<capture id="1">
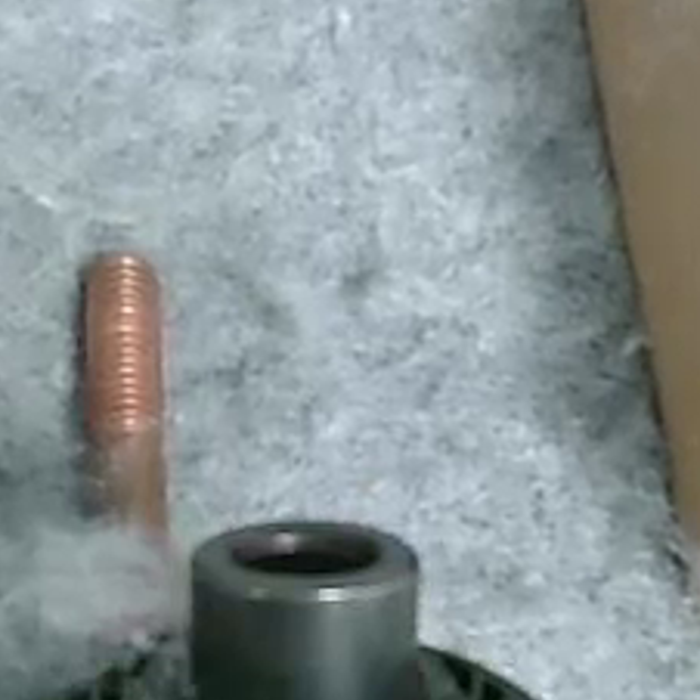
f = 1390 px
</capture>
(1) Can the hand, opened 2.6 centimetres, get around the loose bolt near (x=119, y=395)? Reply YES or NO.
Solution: YES
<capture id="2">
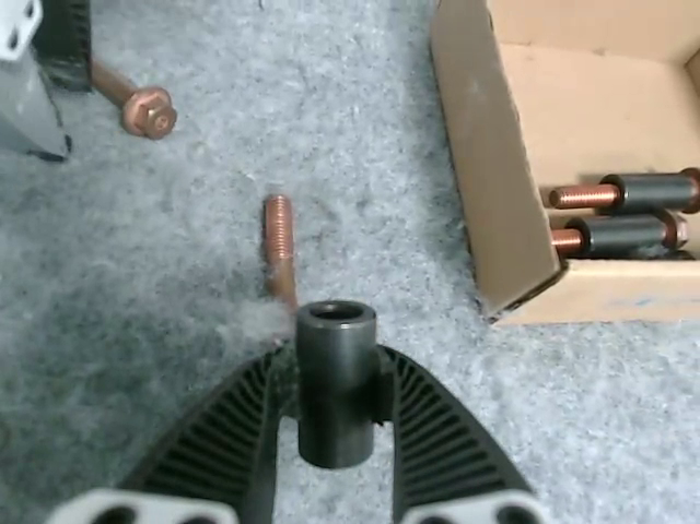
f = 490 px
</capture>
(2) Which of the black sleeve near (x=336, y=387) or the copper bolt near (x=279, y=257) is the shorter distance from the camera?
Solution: black sleeve
